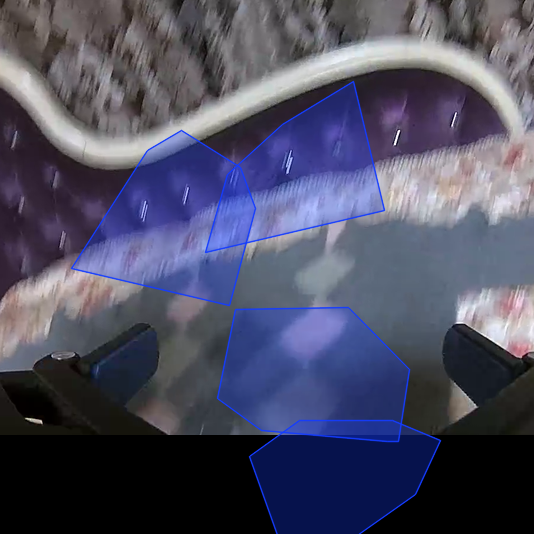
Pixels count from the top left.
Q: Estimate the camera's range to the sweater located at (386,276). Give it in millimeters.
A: ~407 mm
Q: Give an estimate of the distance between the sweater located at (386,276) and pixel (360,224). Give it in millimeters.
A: ~115 mm
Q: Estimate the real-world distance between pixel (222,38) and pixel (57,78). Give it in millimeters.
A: ~368 mm
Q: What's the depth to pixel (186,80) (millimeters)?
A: ~715 mm
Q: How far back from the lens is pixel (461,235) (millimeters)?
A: ~413 mm
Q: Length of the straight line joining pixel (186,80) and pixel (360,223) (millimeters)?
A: ~399 mm
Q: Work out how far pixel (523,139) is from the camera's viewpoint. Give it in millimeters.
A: ~577 mm
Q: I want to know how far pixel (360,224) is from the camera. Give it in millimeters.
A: ~512 mm
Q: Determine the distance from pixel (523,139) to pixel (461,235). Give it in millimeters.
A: ~285 mm
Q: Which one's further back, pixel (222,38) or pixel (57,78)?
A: pixel (57,78)
